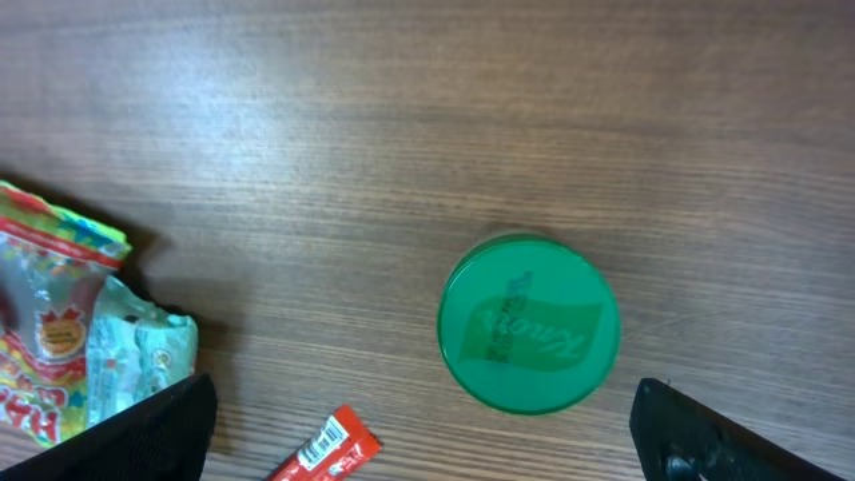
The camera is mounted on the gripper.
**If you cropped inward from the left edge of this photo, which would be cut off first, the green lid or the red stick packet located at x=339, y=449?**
the red stick packet

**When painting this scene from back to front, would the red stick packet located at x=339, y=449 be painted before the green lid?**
yes

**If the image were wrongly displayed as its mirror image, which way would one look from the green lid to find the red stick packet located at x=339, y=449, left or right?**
right

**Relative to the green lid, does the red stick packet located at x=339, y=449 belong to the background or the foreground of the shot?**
the background

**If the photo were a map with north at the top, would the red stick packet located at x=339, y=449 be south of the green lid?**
yes

